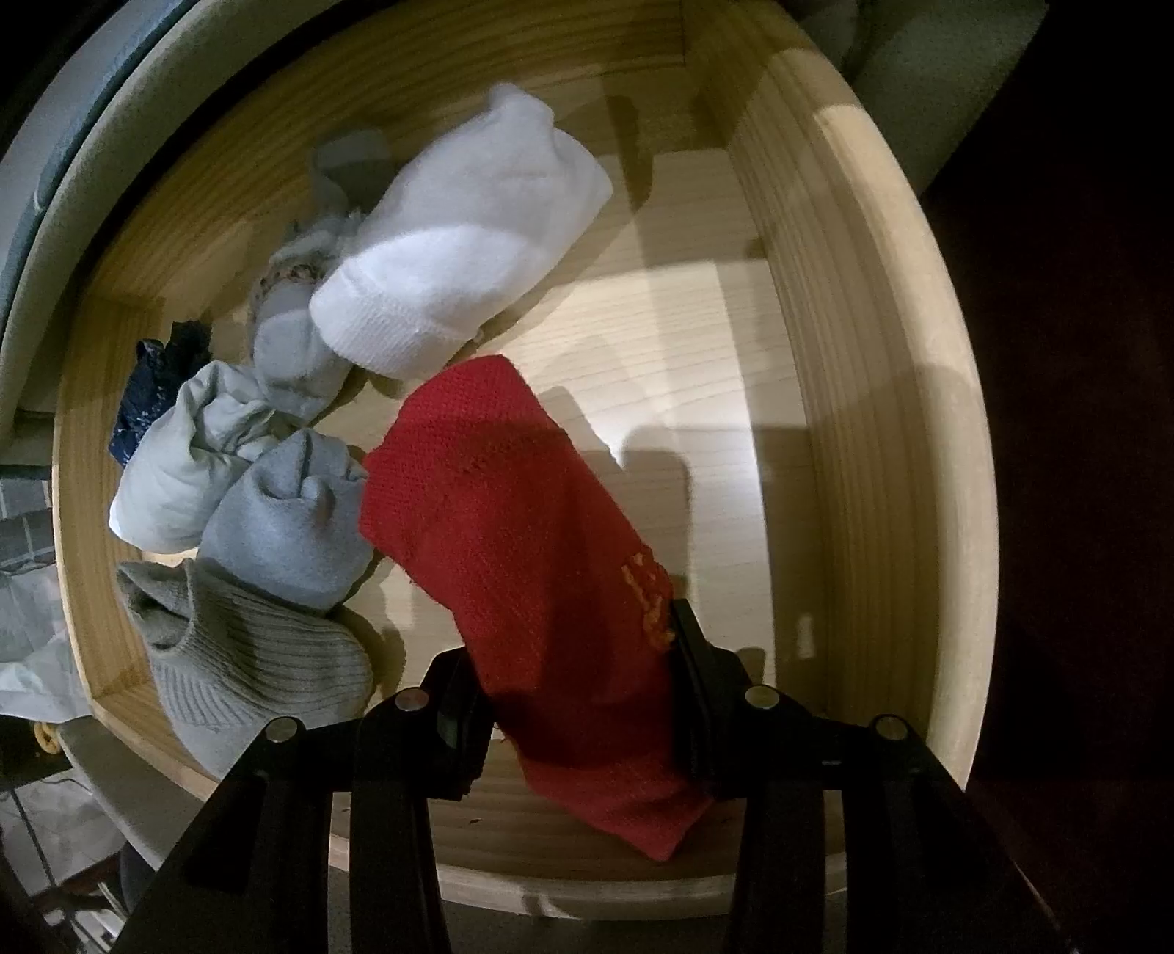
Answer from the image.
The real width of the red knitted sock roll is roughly 4.9 cm.
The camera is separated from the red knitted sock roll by 9.4 cm.
